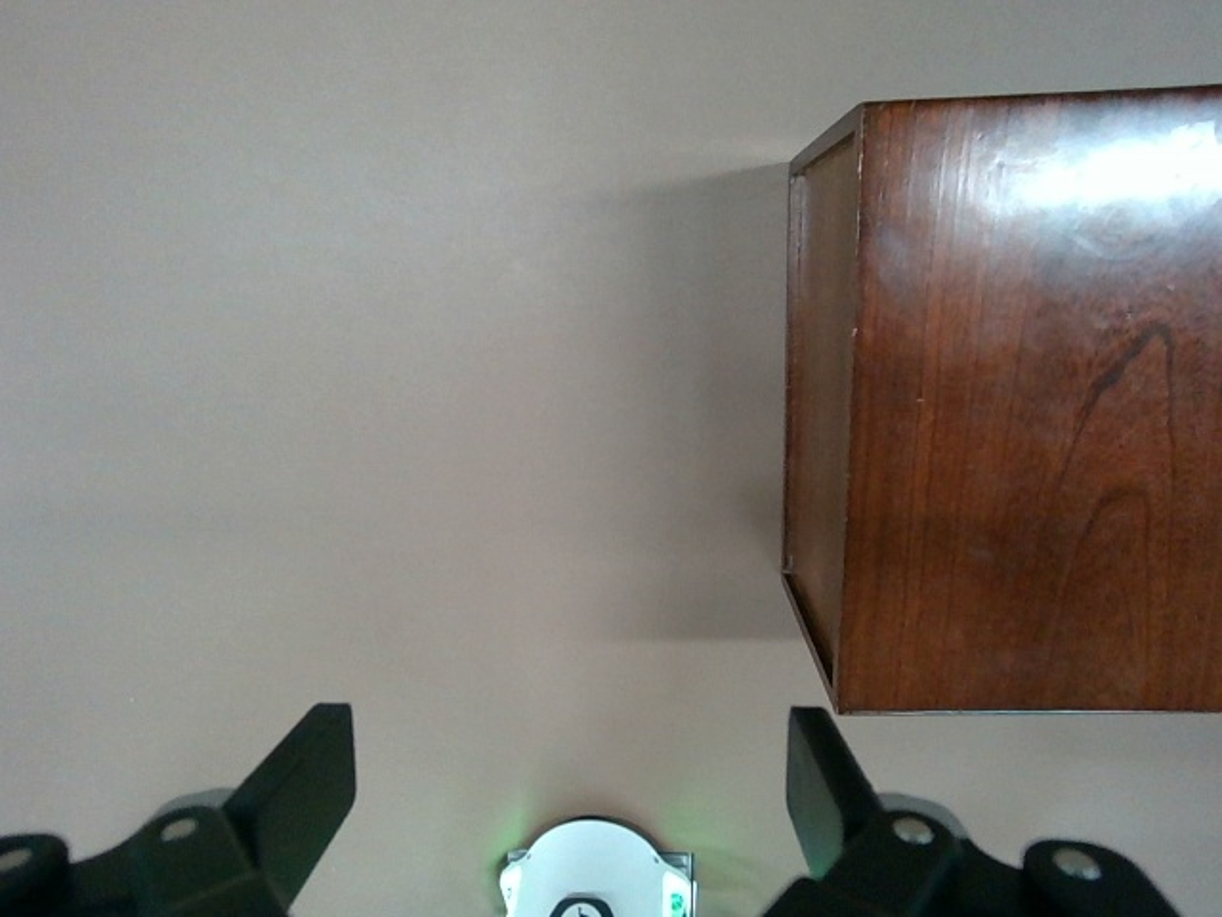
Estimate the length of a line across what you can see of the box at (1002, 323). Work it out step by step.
Actual size ≈ 33.9 cm
Endpoints: (1002, 98), (1002, 709)
Size in pixels = 709 - 98 = 611 px
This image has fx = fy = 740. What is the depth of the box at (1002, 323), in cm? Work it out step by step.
Distance = focal length · actual size / size in pixels = 740 · 33.9 / 611 = 41.1 cm
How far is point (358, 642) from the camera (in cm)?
69.1
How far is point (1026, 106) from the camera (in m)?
0.360
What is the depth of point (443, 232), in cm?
59.6
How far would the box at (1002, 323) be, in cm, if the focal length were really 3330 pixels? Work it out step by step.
Distance = focal length · actual size / size in pixels = 3330 · 33.9 / 611 = 184.8 cm
